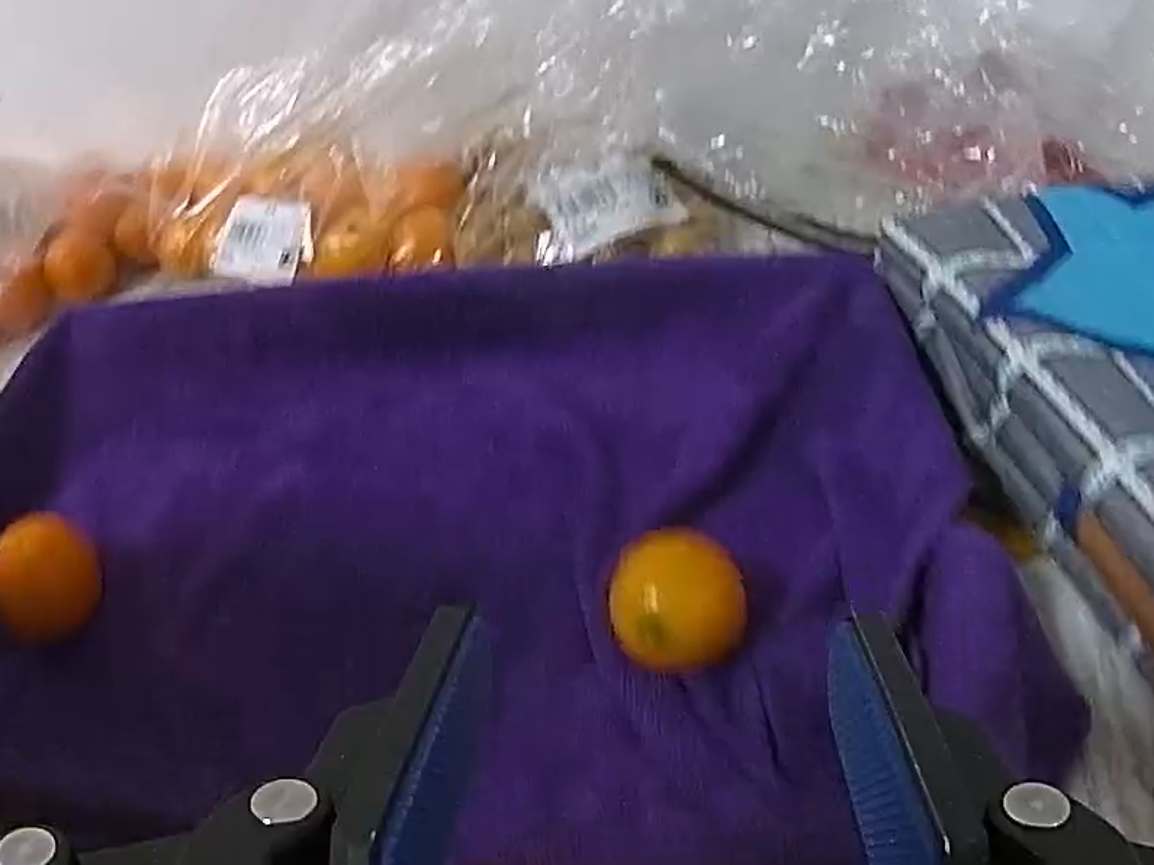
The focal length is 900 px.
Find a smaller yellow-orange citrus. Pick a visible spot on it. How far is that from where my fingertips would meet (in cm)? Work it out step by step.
Where the fingertips would meet: at (666, 651), depth ≈ 12.9 cm
Smaller yellow-orange citrus: at (675, 598), depth ≈ 20.3 cm
Ahead = object depth - fingertip depth = 20.3 - 12.9 = 7.4 cm
Right of the fingertips ≈ 0.3 cm
Down from the fingertips ≈ 0.8 cm
Straight-line distance = √(ahead² + right² + down²) = √(7.4² + 0.3² + 0.8²) = 7.4 cm
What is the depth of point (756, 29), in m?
0.377
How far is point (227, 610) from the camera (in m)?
0.238
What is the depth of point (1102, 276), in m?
0.270
